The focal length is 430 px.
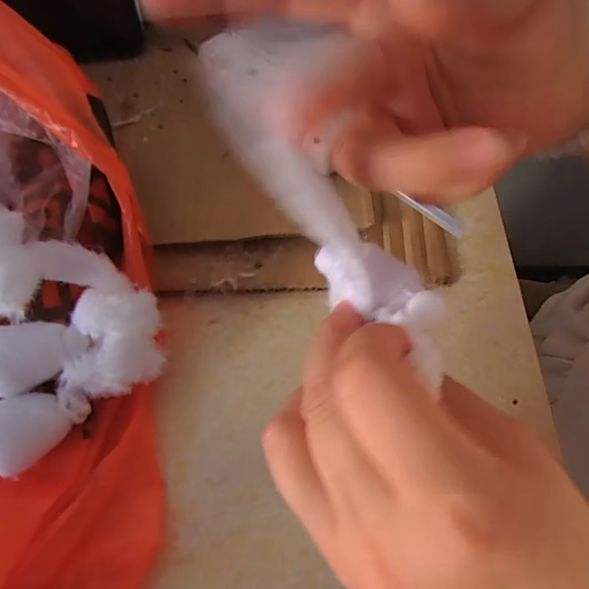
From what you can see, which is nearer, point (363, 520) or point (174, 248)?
point (363, 520)

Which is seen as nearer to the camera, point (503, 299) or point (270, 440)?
point (270, 440)

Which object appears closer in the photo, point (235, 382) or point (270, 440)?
point (270, 440)

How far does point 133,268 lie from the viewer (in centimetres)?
20.3

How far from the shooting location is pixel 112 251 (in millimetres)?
226

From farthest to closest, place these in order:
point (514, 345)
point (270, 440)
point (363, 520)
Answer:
point (514, 345) > point (270, 440) > point (363, 520)

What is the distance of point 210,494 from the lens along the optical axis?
189 mm

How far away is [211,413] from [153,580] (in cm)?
7.0

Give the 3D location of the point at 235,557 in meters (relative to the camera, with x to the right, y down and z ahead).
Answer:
(-0.024, 0.109, 0.174)

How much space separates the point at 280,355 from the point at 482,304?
0.352 feet

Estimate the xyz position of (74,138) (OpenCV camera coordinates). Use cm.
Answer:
(-9.0, -6.4, 20.0)

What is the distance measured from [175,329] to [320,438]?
0.448 feet

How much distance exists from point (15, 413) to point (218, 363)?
3.22 inches

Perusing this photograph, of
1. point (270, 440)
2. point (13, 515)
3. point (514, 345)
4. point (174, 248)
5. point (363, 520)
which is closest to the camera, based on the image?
point (363, 520)

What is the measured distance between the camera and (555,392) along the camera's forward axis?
0.251 m

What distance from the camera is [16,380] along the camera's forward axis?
18.3 cm

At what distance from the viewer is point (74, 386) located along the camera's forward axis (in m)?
0.189

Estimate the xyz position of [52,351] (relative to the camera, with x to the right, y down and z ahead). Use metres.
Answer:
(-0.097, 0.025, 0.187)

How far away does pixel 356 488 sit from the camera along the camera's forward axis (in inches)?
4.05

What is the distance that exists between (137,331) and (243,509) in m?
0.088

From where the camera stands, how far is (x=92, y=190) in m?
0.220

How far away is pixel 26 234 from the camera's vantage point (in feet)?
0.691

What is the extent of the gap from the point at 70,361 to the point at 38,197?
0.082 meters
